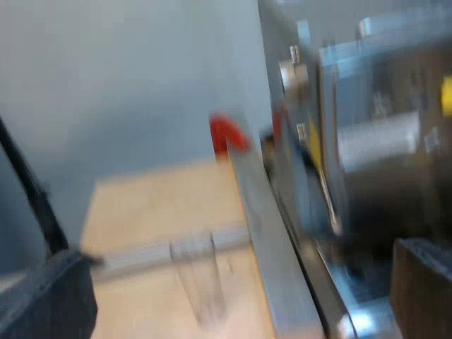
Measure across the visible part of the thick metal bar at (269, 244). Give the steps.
Real size ≈ 4.9 cm
Endpoints: (254, 250), (289, 238)
Apparent size = √((289 - 254)² + (250 - 238)²) = 37 px
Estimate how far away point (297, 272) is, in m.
0.520
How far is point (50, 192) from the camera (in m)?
1.411
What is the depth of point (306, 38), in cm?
35.9
